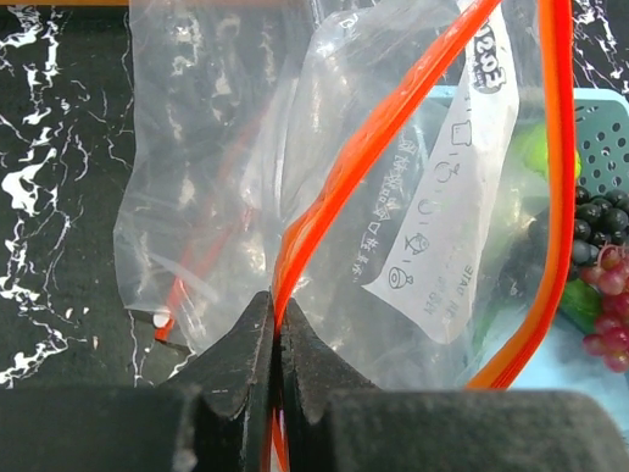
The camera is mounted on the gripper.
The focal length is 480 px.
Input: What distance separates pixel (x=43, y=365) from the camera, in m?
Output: 0.316 metres.
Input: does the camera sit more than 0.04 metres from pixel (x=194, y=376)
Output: Yes.
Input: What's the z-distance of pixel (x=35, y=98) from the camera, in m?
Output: 0.376 metres.
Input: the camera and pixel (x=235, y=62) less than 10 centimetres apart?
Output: No.
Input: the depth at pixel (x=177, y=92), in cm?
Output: 28.5 centimetres.
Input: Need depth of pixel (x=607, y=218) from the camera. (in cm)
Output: 37.5 centimetres.
